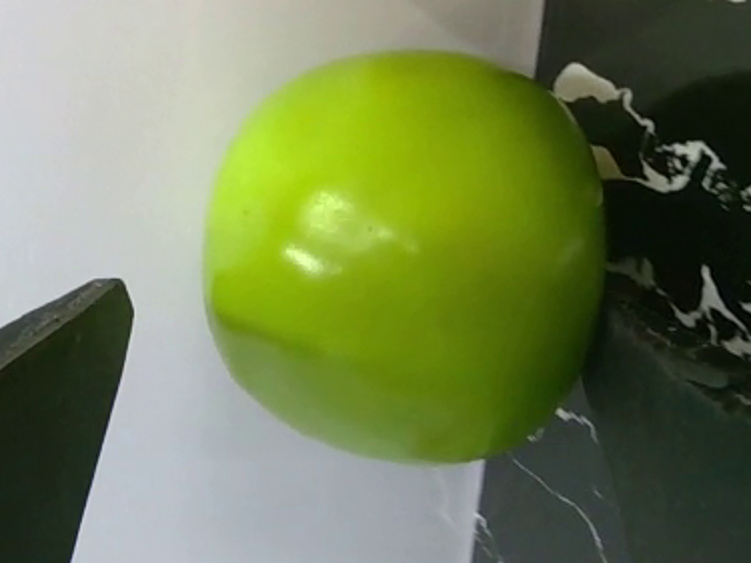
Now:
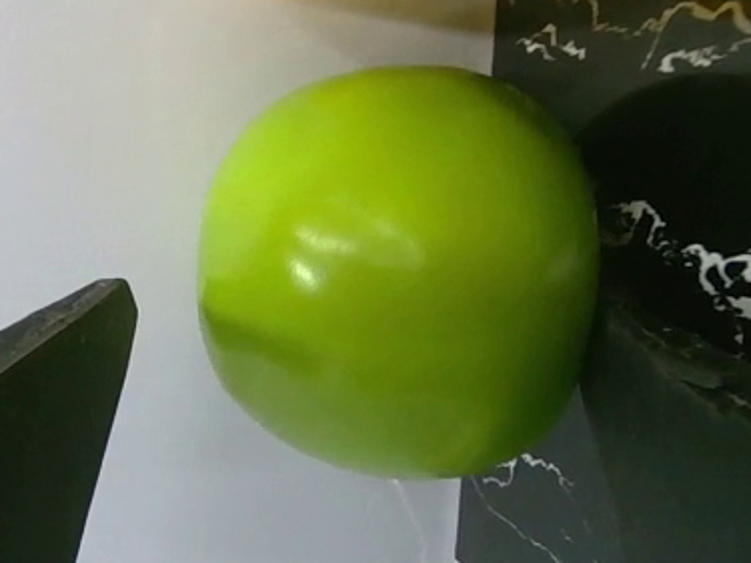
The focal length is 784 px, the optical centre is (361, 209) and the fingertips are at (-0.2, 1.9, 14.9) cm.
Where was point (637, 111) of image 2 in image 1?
[699, 55]
